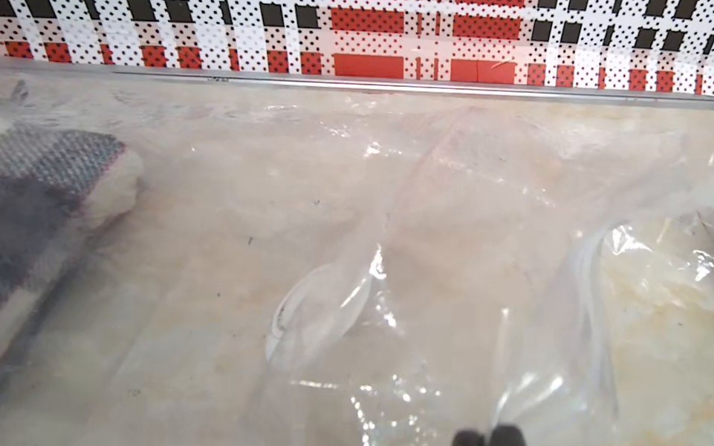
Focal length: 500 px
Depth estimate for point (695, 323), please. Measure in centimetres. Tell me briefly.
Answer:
The estimated depth of point (695, 323) from the camera is 27.3 cm.
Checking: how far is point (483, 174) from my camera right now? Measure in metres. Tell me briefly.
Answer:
The range from the camera to point (483, 174) is 0.371 m.
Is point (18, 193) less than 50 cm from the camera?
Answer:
yes
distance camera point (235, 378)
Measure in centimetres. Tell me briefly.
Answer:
In camera coordinates, point (235, 378) has a depth of 28.3 cm.
